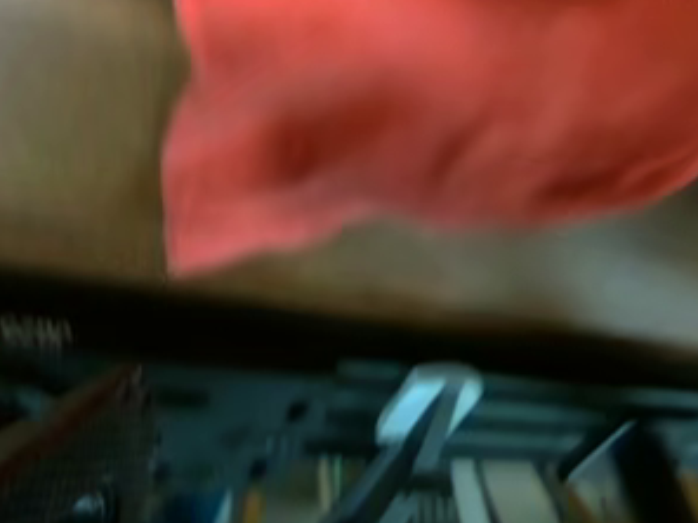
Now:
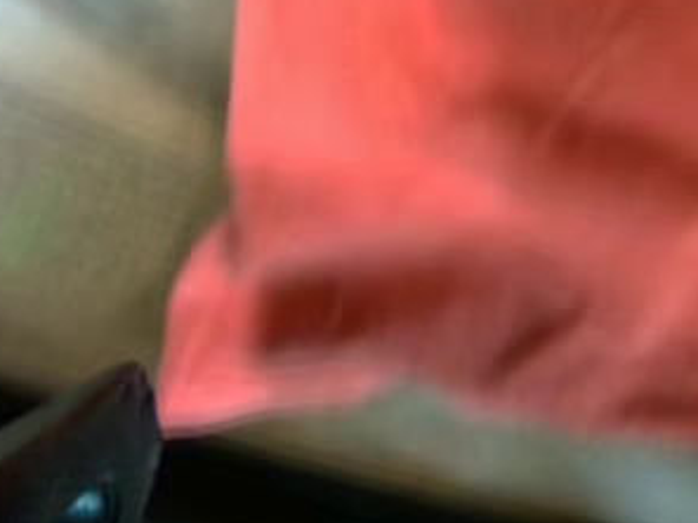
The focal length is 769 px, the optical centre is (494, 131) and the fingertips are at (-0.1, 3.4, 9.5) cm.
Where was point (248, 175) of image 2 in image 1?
[200, 42]
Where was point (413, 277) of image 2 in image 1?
[353, 105]
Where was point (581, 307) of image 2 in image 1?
[488, 108]
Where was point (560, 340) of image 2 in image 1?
[478, 140]
